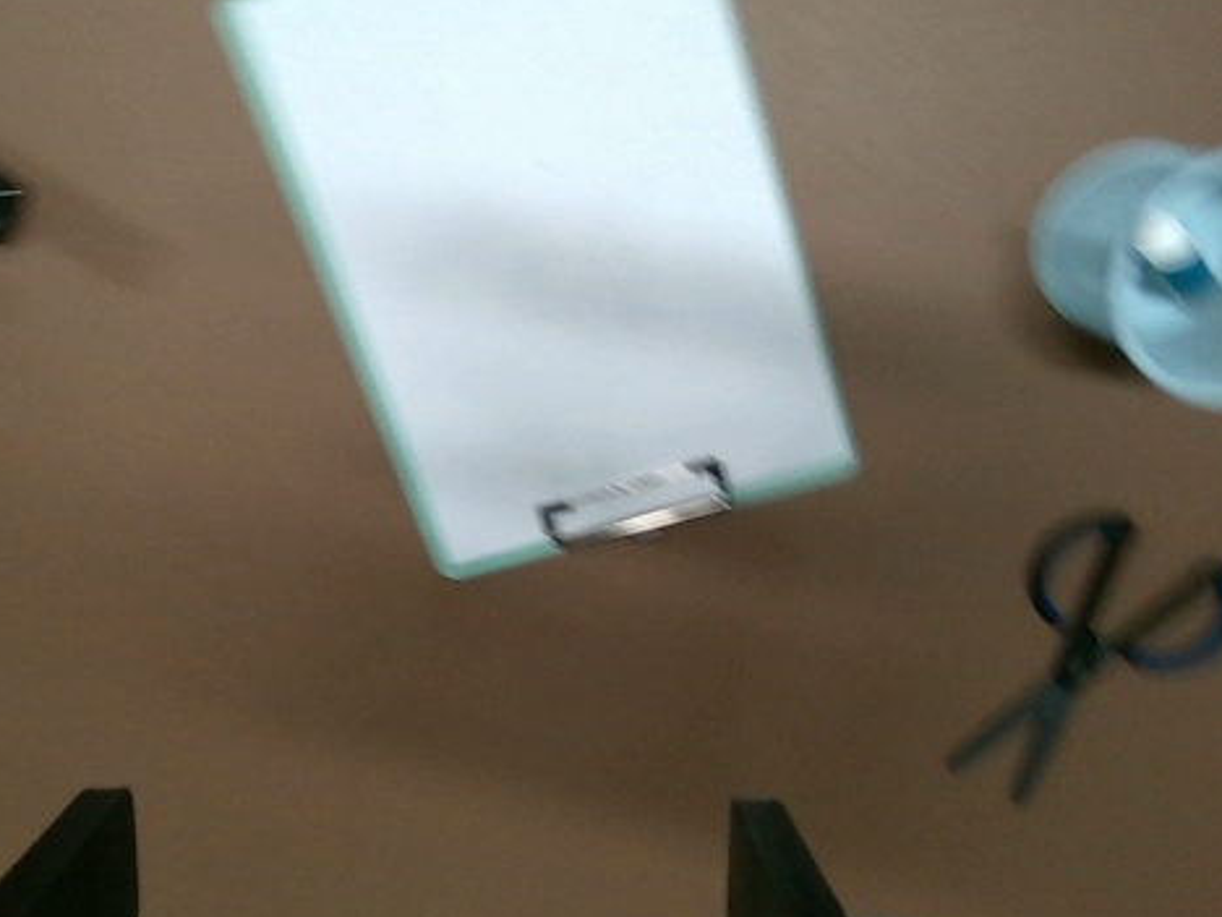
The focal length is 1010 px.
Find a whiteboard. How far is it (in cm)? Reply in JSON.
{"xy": [505, 97], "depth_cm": 47.0}
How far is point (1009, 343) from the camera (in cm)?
46.7
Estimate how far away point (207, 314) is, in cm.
52.9
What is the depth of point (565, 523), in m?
0.525
